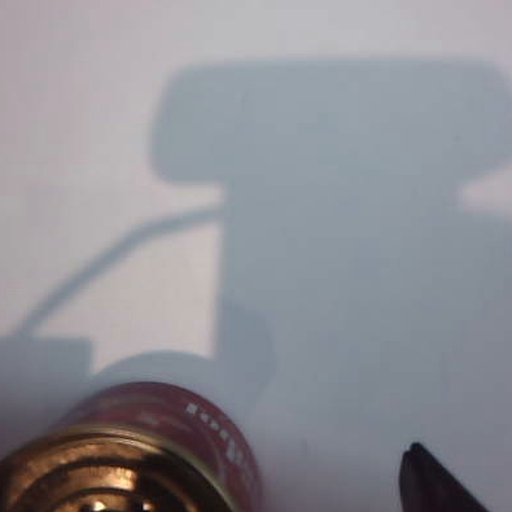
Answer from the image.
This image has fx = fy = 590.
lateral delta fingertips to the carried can For the carried can: 0.7 centimetres left.
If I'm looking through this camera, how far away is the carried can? Around 10.0 centimetres.
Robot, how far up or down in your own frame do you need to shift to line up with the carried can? A correction of 0.4 centimetres down.
